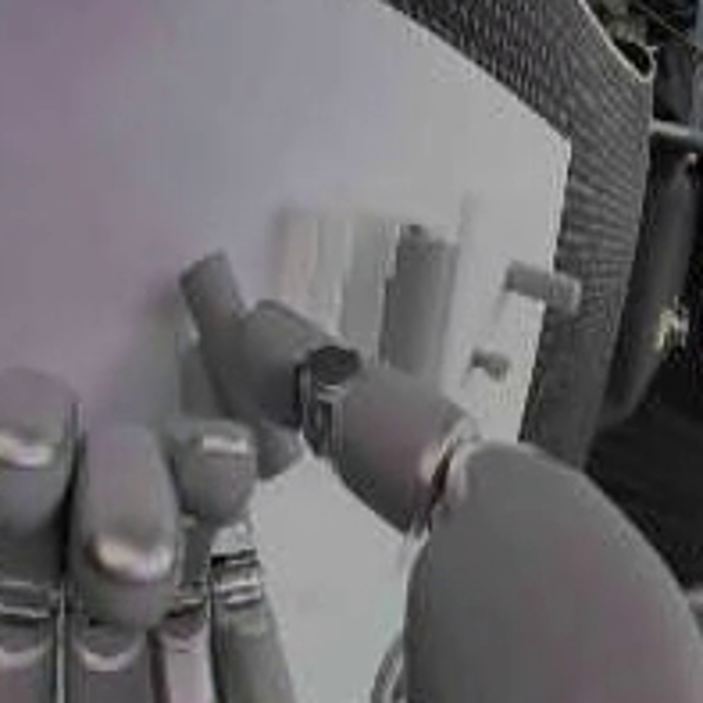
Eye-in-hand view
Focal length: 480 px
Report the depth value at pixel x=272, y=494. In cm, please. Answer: 17.7 centimetres
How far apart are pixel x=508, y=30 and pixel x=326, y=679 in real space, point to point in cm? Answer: 31.1 centimetres
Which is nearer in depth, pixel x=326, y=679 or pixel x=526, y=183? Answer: Pixel x=326, y=679
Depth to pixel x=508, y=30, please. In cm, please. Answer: 24.8 centimetres
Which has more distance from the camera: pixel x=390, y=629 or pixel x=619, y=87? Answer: Pixel x=619, y=87
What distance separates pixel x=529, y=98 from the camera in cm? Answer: 28.0 centimetres
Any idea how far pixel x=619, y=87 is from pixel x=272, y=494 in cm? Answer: 47.4 centimetres
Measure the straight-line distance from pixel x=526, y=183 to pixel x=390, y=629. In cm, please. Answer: 24.5 centimetres
